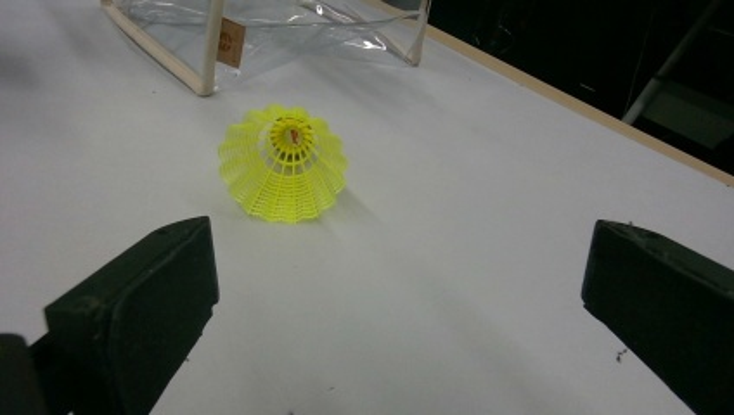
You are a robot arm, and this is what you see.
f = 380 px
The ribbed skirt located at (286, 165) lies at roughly 23 centimeters from the camera.
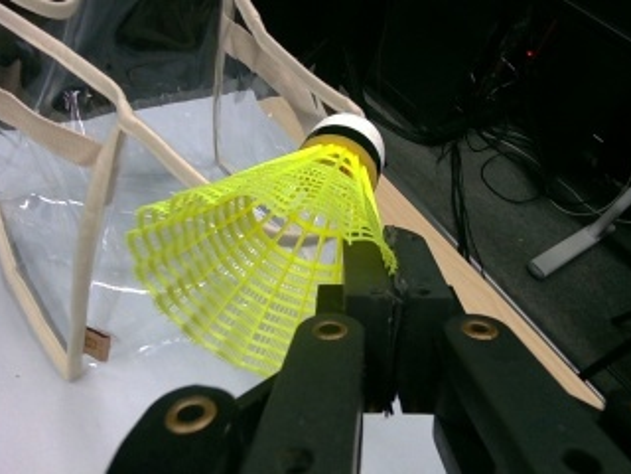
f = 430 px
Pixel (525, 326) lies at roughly 45 centimeters from the camera.
